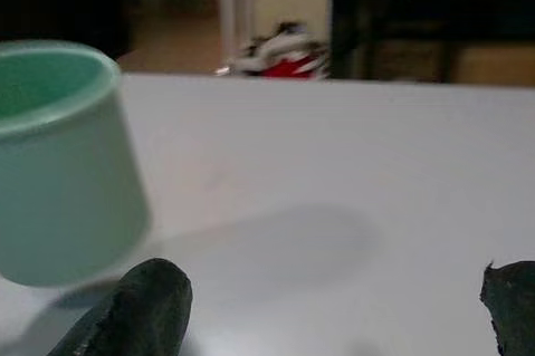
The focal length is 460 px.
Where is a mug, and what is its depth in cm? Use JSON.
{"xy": [40, 162], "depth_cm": 17.5}
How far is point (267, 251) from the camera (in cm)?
29.4
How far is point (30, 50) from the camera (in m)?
0.209
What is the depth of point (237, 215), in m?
0.328
